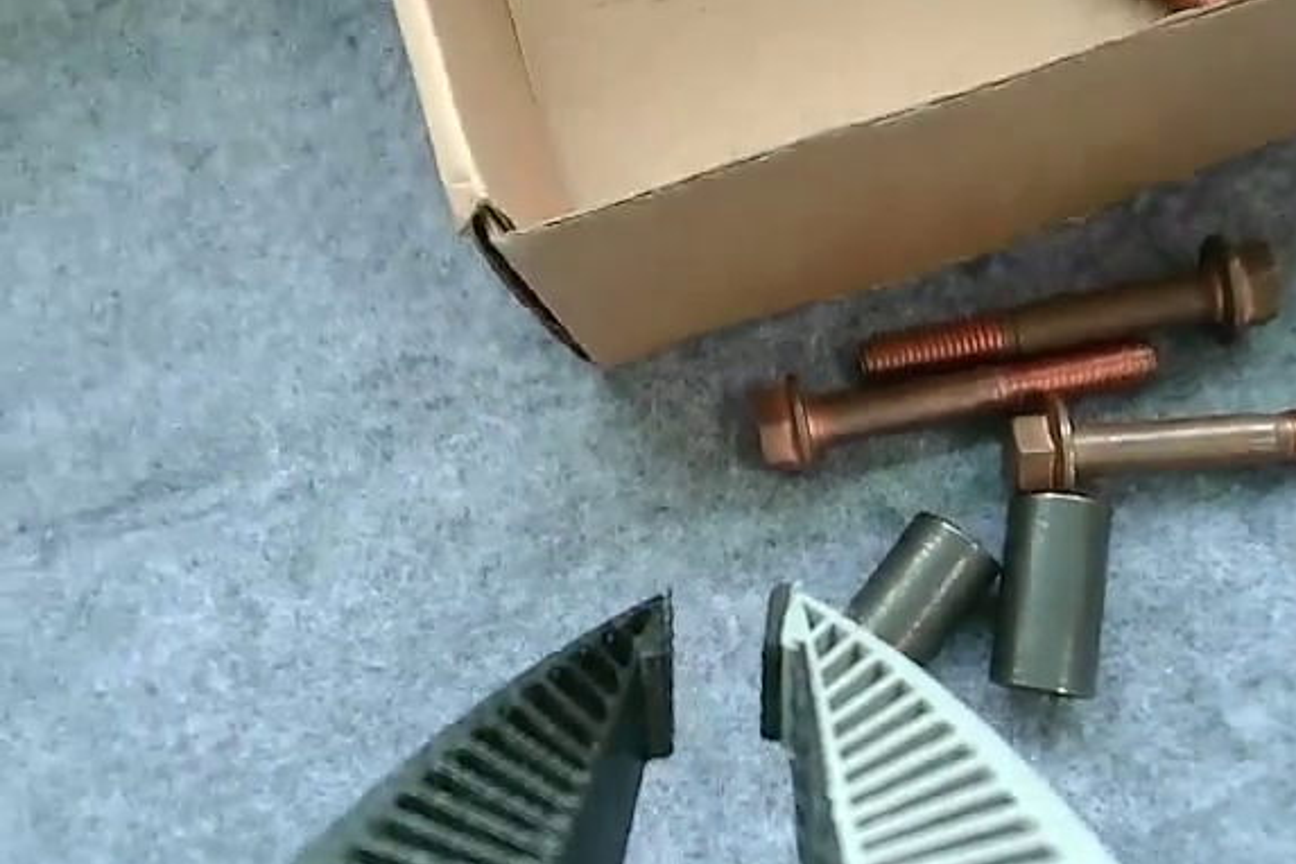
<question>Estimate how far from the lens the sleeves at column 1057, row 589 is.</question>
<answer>6.7 in</answer>
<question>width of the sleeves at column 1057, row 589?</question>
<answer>0.7 in</answer>
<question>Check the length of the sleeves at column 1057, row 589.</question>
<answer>1.3 in</answer>
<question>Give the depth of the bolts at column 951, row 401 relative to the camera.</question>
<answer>7.4 in</answer>
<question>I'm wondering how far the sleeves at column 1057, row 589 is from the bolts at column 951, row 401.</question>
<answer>1.5 in</answer>
